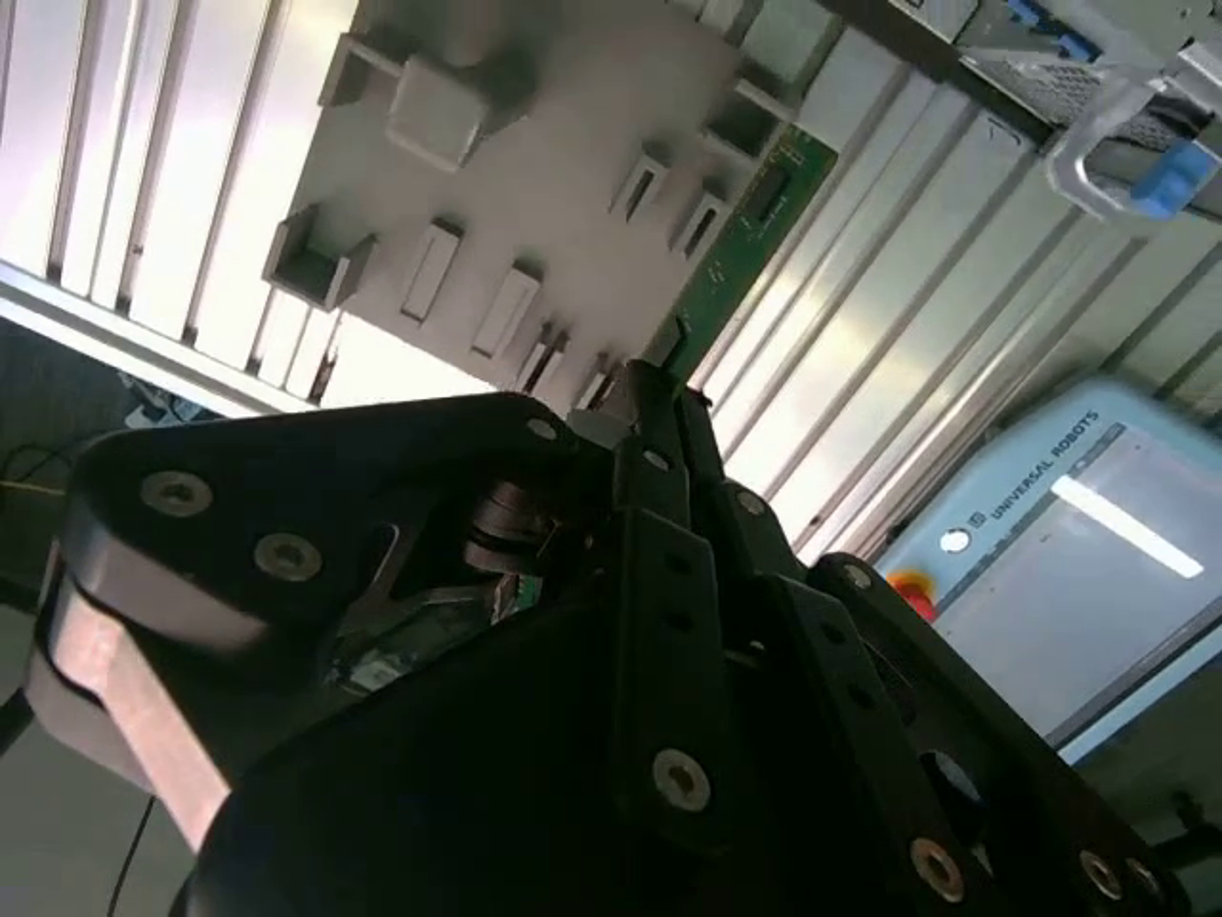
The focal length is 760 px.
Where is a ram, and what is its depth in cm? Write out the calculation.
Location: (755, 232)
Opposite edges: (664, 364), (814, 139)
Apparent size = sqrt((814 - 664)^2 + (364 - 139)^2) = 270 px
True size: about 5.7 cm
Depth = focal length * true size / apparent size = 760 * 5.7 / 270 = 16.0 cm
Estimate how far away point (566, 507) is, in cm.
11.8
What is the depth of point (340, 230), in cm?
40.3
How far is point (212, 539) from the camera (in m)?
0.07
